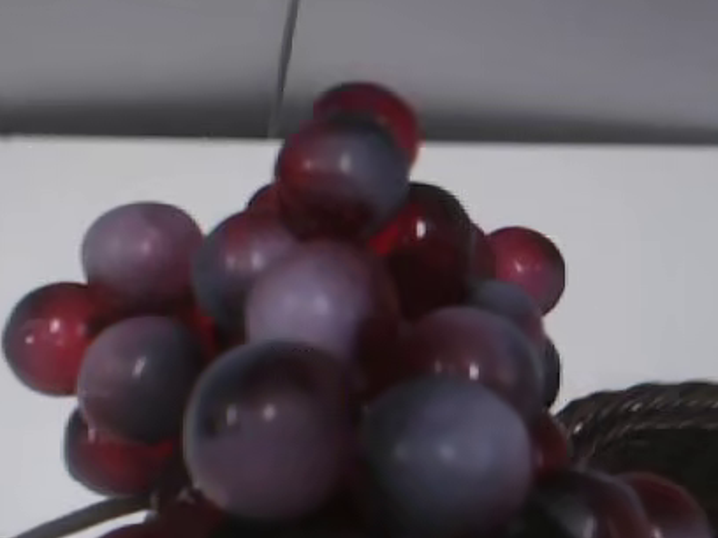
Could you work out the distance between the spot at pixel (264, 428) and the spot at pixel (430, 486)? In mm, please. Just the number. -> 16
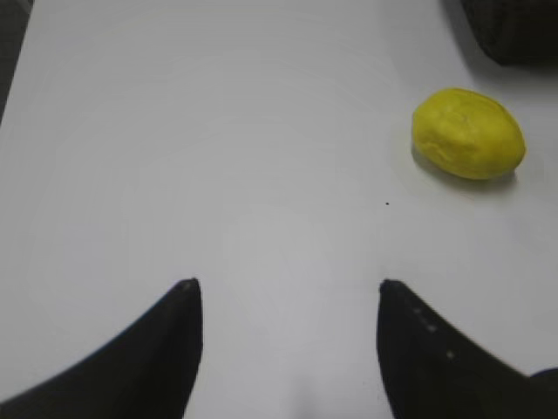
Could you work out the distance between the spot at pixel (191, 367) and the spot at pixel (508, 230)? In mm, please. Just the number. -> 295
